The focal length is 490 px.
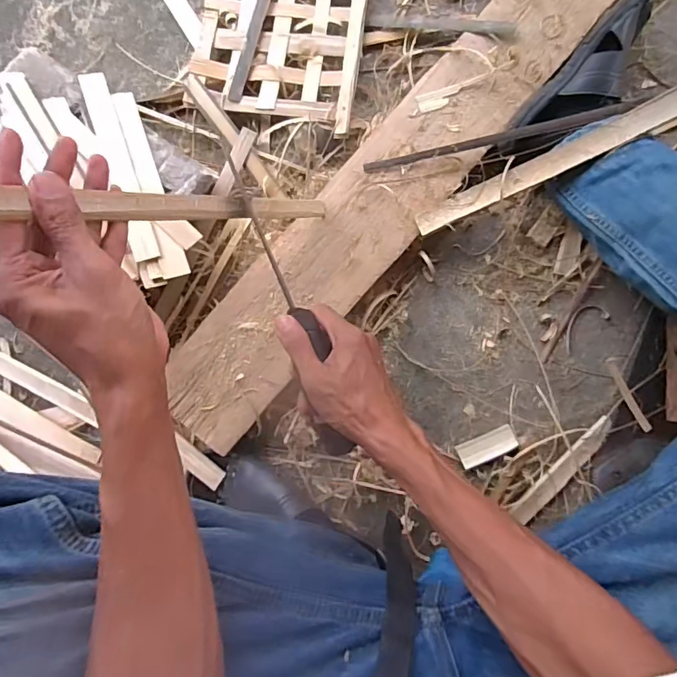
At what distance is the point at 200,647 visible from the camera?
31.0cm

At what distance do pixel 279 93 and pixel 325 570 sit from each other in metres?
0.551

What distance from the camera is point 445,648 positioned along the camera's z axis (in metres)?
0.399

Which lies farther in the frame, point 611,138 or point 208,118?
point 208,118

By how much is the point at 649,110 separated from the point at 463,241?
0.255m

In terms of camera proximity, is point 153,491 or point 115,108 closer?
point 153,491

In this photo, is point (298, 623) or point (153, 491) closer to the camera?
point (153, 491)

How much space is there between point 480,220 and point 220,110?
37.5 centimetres

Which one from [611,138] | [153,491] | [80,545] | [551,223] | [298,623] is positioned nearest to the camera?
[153,491]

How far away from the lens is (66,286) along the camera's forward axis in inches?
10.91

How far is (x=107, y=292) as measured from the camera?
0.906 feet

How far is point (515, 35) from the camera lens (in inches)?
22.12

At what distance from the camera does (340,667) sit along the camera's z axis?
15.33 inches

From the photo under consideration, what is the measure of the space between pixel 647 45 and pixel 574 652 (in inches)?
28.60

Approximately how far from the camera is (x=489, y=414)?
0.629 meters

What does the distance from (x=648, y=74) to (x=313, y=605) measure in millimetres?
745

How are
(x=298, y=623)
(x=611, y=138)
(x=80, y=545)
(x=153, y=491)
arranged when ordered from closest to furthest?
1. (x=153, y=491)
2. (x=80, y=545)
3. (x=298, y=623)
4. (x=611, y=138)

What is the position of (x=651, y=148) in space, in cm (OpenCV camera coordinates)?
(34.6, -21.2, 50.0)

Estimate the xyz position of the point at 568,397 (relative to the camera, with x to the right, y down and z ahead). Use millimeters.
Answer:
(292, 68, 624)

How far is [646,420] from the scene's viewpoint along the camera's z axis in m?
0.604

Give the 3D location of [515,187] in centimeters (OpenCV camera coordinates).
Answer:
(20.7, -17.9, 54.0)

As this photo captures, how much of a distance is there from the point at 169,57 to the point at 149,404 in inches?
22.68

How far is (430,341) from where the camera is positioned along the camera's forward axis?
2.090 ft
